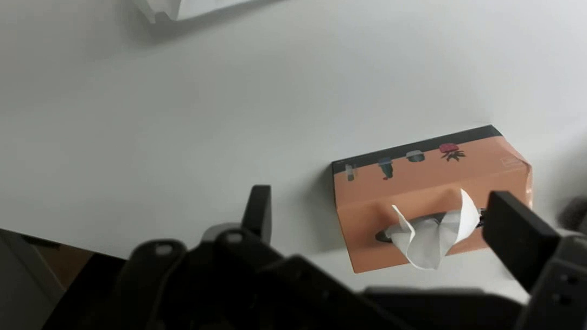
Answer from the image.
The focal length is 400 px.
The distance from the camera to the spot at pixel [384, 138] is 58.7 cm.
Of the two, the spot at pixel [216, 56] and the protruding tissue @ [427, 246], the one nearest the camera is the protruding tissue @ [427, 246].
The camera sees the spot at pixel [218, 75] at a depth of 55.3 cm.
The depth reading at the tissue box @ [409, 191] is 48.5 cm.
